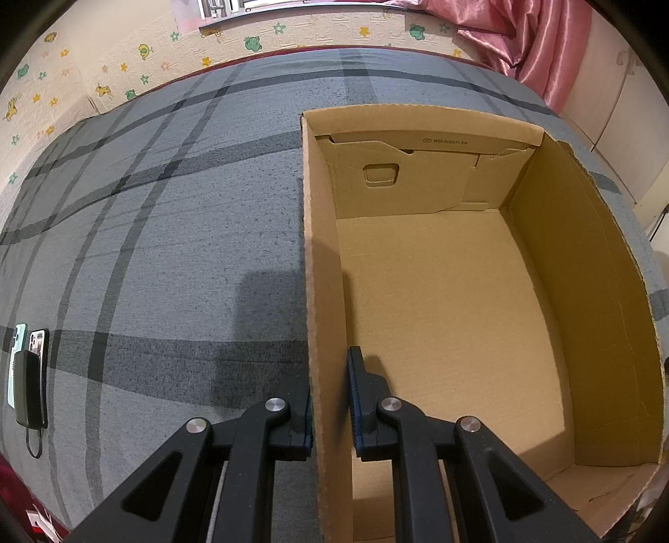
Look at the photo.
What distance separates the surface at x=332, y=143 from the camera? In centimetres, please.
That's 16.6 centimetres.

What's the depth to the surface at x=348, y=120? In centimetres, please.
15.0 centimetres, roughly.

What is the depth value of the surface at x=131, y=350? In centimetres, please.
Roughly 18.8 centimetres.

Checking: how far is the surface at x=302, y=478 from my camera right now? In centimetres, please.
It's about 14.3 centimetres away.

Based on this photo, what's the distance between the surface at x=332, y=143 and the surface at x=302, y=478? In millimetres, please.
That's roughly 239 millimetres.

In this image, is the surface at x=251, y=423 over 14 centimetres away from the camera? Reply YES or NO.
NO

